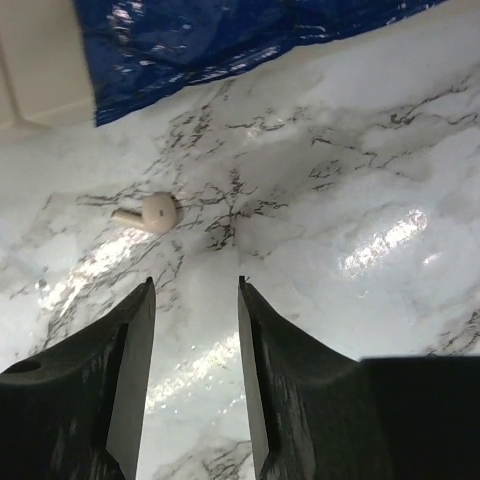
What left-right shift would put the TCP in line with the earbud at (159, 219)? Answer: 0.7 in left
what's the forward distance to the earbud at (159, 219) from the fingertips along the tool axis Answer: 1.5 in
